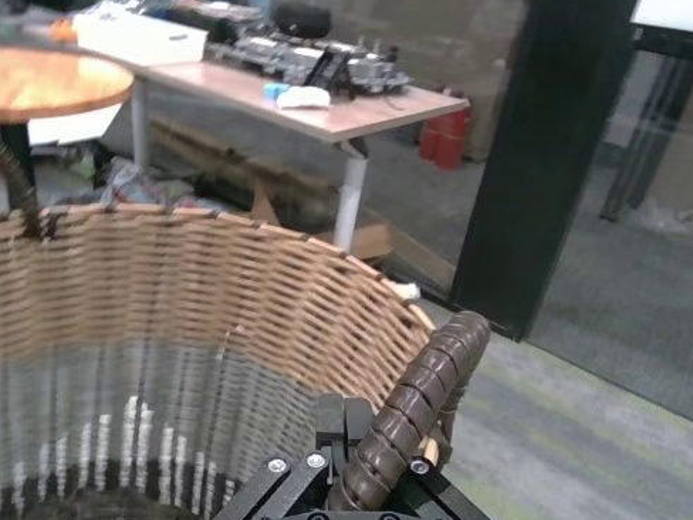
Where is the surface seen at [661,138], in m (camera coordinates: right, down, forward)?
(0.835, -0.323, 1.543)

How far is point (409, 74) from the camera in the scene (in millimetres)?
1855

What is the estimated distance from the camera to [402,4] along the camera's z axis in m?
1.810

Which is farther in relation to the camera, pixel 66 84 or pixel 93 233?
pixel 66 84

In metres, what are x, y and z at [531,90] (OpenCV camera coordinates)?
(0.531, -0.488, 1.645)

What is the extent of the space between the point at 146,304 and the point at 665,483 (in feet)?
5.091

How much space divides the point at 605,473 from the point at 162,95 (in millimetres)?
2572

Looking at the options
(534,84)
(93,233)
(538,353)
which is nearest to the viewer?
(93,233)

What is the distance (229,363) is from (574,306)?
1634 millimetres

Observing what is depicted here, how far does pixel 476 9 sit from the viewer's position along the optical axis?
1.681m

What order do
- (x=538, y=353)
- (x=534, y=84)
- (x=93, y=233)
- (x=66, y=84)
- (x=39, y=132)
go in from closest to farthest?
1. (x=93, y=233)
2. (x=66, y=84)
3. (x=534, y=84)
4. (x=538, y=353)
5. (x=39, y=132)

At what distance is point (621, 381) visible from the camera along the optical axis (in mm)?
1795

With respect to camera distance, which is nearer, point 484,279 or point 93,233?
point 93,233

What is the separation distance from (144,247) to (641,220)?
5.206 feet

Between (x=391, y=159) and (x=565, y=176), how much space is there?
615mm

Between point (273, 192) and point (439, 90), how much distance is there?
37.20 inches

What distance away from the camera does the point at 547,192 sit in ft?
5.640

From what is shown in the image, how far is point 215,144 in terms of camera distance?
2.695m

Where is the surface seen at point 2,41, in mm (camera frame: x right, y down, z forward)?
(-1705, -1081, 2630)

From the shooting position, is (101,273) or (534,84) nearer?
(101,273)

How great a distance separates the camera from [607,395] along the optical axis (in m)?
1.769

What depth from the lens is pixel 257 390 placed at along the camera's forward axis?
0.424 metres

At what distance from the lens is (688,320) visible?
1.662 m
